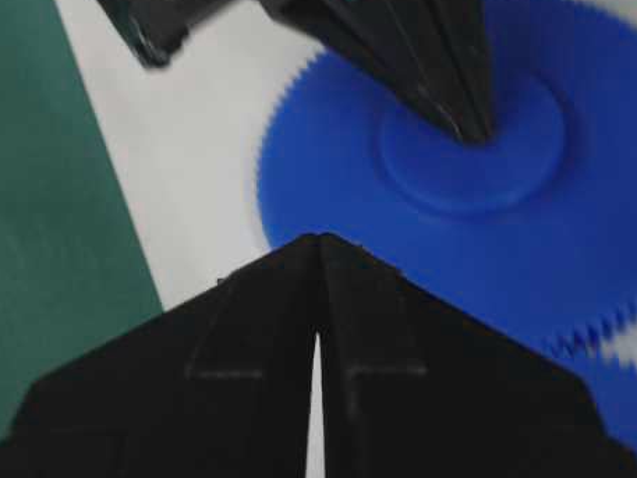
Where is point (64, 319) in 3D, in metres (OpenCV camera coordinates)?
(-0.090, 0.029, 0.320)

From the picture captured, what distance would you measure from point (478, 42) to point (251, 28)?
0.13 meters

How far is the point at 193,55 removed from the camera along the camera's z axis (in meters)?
0.37

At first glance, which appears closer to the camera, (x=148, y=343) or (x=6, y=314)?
(x=148, y=343)

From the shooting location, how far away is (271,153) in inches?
13.03

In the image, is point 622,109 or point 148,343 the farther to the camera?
point 622,109

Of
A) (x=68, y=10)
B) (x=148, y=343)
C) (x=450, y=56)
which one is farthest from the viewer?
(x=68, y=10)

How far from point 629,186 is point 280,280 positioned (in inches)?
8.10

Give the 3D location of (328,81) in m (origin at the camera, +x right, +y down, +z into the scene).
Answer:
(0.004, -0.059, 0.338)

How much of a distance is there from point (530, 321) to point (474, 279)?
22mm

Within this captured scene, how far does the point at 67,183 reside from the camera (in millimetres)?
349

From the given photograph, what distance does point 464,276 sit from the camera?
0.29 metres

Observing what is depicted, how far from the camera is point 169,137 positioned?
353 millimetres

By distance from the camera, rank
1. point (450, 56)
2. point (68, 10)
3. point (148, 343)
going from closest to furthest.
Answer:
point (148, 343)
point (450, 56)
point (68, 10)

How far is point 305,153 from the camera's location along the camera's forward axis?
326mm

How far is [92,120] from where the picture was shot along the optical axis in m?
0.36

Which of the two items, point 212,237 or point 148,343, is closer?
point 148,343

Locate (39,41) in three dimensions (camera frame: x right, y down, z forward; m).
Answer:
(-0.119, -0.085, 0.389)

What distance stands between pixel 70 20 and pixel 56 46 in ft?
0.05

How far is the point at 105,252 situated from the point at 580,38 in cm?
18.8

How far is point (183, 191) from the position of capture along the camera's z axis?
0.34 meters

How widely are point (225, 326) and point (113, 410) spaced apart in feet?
0.07

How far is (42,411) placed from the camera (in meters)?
0.09
